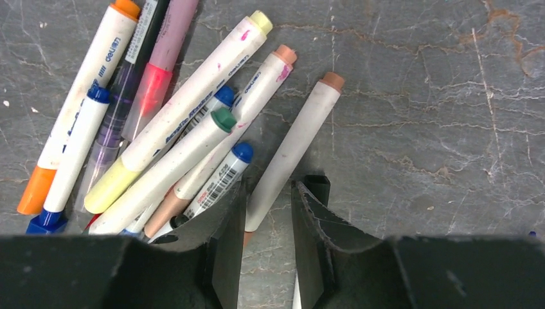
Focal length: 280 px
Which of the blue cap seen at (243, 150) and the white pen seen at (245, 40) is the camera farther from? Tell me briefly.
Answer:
The blue cap is more distant.
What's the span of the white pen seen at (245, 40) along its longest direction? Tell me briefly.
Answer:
Probably 4.8 in.
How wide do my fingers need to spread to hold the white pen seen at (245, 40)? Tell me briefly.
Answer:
That'd be about 0.5 in.
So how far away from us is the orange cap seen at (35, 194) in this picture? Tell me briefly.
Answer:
Its depth is about 5.6 in.
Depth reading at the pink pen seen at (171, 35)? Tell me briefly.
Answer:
5.0 in.
